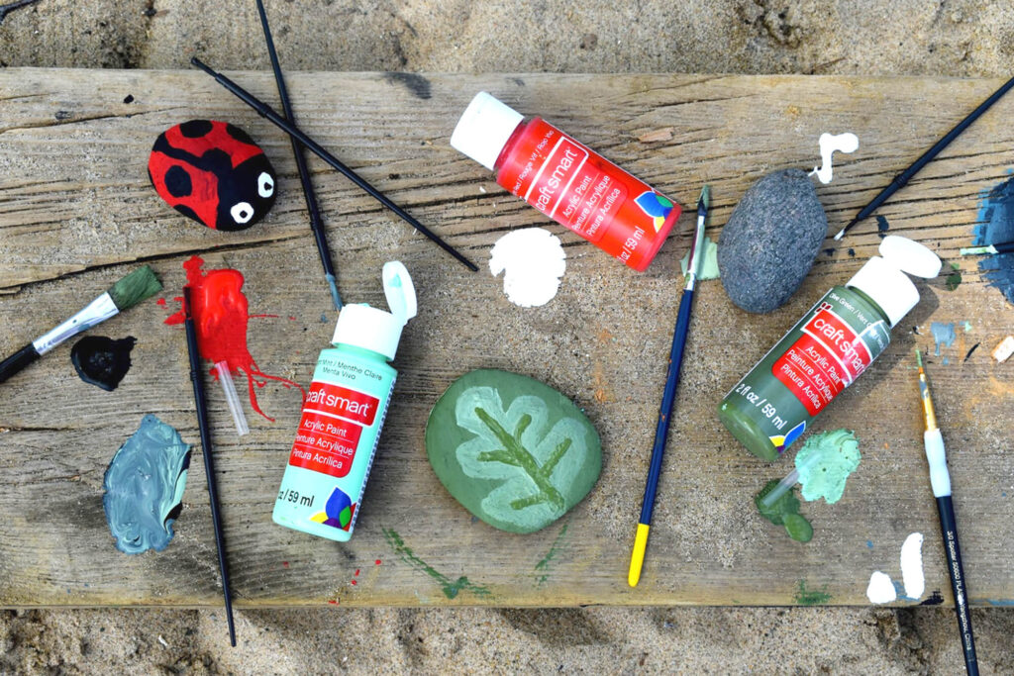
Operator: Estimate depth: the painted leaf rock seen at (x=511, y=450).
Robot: roughly 41.1 centimetres
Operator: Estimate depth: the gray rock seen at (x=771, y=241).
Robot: roughly 39.2 centimetres
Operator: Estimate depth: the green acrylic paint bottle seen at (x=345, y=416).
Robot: roughly 38.7 centimetres
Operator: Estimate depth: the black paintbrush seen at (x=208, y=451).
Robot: roughly 41.3 centimetres
